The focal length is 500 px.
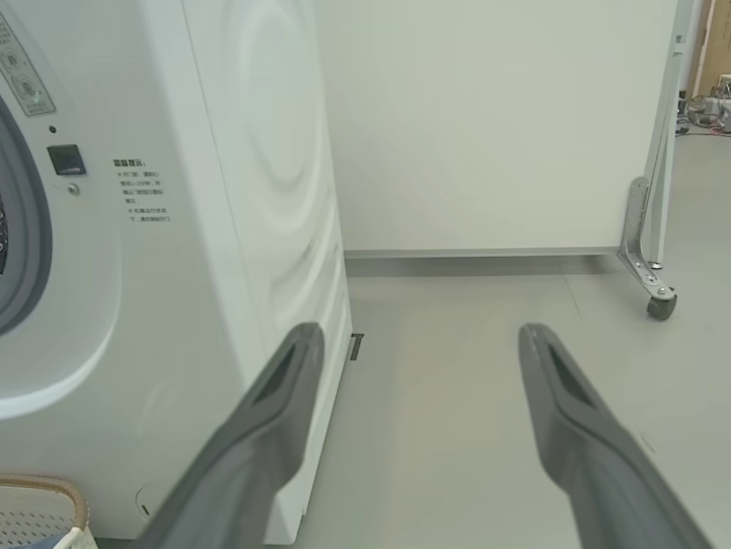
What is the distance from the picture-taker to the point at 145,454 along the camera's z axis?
492 millimetres

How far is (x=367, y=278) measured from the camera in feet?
3.69

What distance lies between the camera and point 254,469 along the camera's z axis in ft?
0.24

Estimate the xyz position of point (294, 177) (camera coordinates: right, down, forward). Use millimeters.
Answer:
(-80, -110, 568)

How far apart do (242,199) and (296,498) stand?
35.0cm

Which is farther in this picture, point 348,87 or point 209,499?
point 348,87

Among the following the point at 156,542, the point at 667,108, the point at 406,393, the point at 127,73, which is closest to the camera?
the point at 156,542

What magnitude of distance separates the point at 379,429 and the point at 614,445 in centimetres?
68.7

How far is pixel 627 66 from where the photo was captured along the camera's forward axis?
34.05 inches

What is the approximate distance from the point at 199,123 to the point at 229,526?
342 mm

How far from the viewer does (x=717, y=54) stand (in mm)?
2380

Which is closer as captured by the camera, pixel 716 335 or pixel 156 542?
pixel 156 542

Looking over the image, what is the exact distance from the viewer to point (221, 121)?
39.0cm

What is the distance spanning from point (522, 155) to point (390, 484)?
655 millimetres

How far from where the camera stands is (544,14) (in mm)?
827

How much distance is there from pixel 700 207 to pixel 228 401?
1460mm

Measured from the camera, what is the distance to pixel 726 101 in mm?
2194

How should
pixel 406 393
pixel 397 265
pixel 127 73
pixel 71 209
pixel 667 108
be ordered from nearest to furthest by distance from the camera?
1. pixel 127 73
2. pixel 71 209
3. pixel 406 393
4. pixel 667 108
5. pixel 397 265

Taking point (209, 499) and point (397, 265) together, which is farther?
point (397, 265)

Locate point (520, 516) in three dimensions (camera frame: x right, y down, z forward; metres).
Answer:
(0.191, 0.298, 0.592)

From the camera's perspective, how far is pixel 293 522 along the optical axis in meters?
0.55

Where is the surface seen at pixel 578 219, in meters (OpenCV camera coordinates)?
(0.445, -0.116, 1.016)

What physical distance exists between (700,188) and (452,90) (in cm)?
108.0
